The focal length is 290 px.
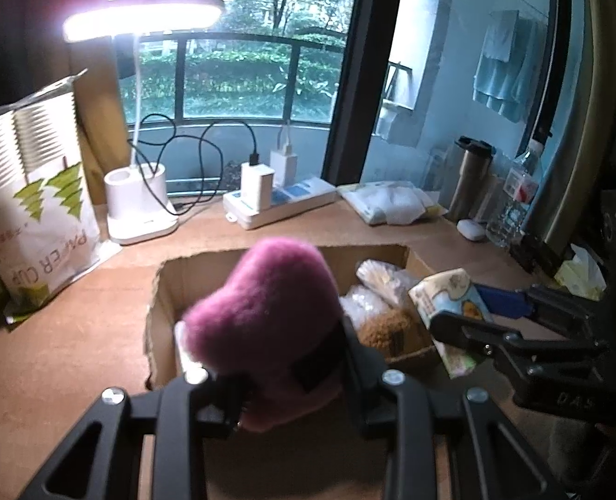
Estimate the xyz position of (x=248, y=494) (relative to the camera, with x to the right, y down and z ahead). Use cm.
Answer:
(-3.9, 17.4, 14.3)

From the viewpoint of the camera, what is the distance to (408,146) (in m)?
2.167

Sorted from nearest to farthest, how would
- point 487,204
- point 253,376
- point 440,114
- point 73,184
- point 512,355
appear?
point 253,376 < point 512,355 < point 73,184 < point 487,204 < point 440,114

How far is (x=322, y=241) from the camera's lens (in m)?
0.407

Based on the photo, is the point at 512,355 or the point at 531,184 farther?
the point at 531,184

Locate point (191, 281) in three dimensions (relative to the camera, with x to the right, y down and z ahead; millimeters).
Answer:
(-107, 29, 247)

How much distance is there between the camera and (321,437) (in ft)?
0.626

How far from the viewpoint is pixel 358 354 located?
0.092 m

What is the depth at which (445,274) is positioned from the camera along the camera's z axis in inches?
6.47

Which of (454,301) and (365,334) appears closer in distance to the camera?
(454,301)

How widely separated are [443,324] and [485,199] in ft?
1.647

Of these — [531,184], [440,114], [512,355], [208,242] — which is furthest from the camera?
[440,114]

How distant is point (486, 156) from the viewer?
447mm

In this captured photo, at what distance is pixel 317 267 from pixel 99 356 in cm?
24.3

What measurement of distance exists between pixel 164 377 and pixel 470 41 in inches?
96.51

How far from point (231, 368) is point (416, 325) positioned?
0.675ft

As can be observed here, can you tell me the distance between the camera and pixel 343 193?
0.515 meters

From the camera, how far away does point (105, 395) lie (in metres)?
0.059

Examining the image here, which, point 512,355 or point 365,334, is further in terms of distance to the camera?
point 365,334

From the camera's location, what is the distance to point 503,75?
1.215 meters

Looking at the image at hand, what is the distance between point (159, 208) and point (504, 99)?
193.7 centimetres

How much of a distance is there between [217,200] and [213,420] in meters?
0.425

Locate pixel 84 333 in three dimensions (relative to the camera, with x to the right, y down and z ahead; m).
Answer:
(-0.220, 0.083, 0.208)
